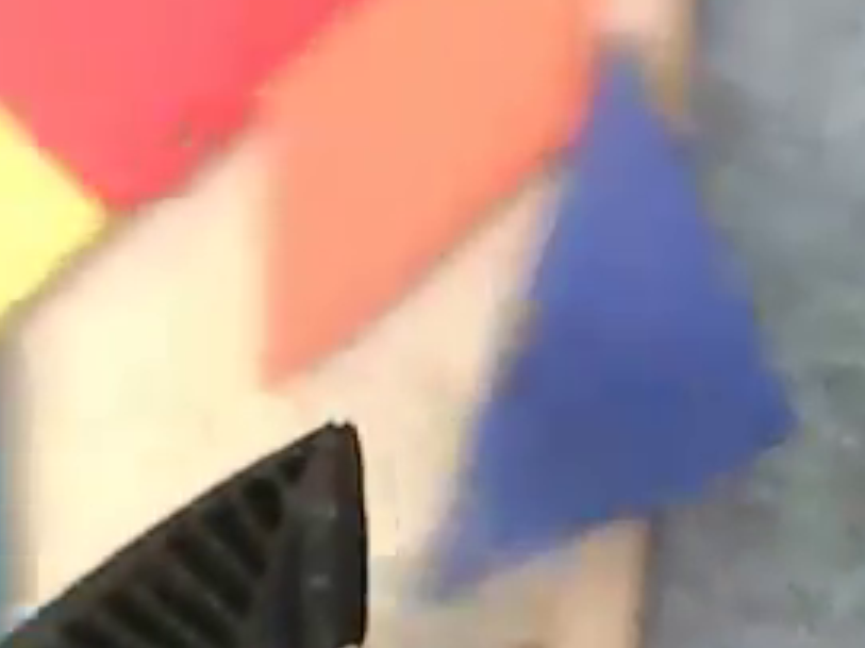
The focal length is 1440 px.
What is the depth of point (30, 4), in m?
0.164
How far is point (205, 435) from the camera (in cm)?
17.9
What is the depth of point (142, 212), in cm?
17.4
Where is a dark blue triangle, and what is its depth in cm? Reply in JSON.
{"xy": [611, 330], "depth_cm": 17.4}
